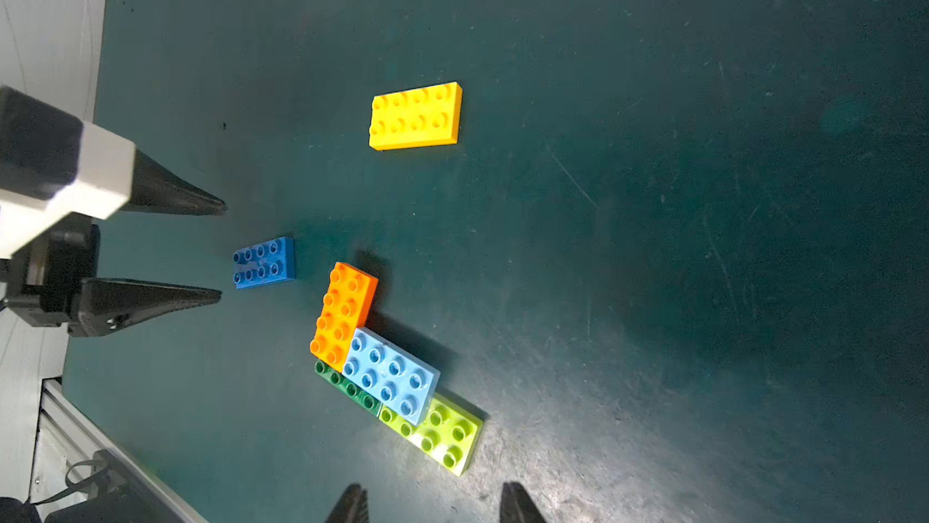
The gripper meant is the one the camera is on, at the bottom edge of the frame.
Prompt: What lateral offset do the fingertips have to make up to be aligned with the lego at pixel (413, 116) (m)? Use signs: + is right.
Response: -0.005

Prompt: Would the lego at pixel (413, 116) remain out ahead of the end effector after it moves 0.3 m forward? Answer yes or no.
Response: No.

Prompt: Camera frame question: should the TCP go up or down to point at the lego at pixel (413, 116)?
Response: up

